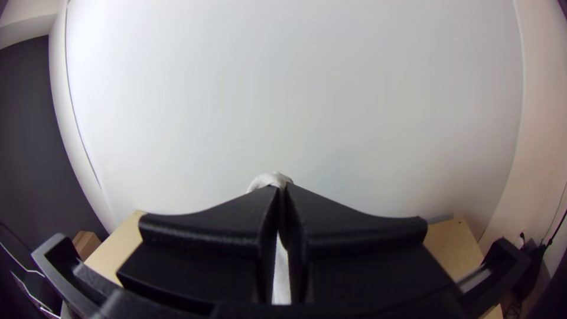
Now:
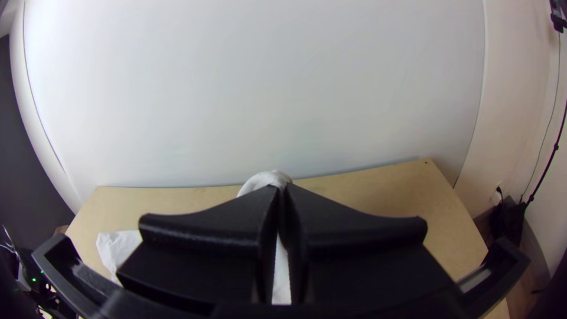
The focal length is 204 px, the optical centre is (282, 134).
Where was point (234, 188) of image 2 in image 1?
hidden
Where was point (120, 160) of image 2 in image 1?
[168, 195]
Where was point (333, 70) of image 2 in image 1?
[393, 142]
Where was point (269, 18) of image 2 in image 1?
[341, 91]
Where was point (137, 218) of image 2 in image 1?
hidden
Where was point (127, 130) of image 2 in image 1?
[182, 171]
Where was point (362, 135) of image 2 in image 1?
[409, 198]
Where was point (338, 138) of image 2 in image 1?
[388, 201]
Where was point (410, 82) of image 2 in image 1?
[455, 152]
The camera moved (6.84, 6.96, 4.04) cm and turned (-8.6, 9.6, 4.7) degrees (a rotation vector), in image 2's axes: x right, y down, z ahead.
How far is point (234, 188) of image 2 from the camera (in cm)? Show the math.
Match in image 1: hidden, so can't triangulate
Depth by eye: about 48.7 cm
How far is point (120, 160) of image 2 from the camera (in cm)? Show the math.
Match in image 1: (168, 195)
Lens distortion: too large to triangulate
Depth by eye: about 51.6 cm
